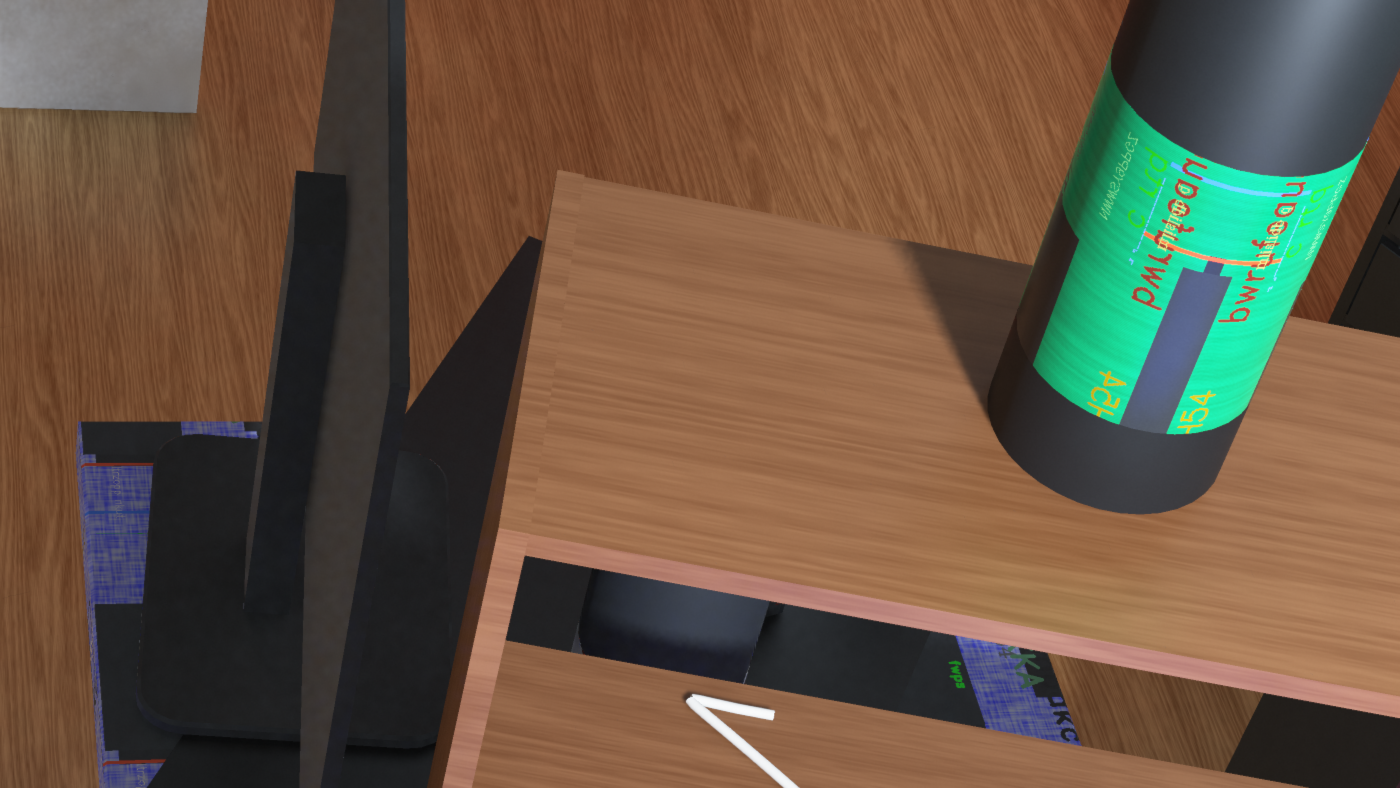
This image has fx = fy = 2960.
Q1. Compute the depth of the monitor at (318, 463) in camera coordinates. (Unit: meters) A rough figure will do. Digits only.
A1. 1.5

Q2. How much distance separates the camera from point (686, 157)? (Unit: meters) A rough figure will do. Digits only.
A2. 3.4

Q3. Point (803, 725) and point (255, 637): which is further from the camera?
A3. point (255, 637)

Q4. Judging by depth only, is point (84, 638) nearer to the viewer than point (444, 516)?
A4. no

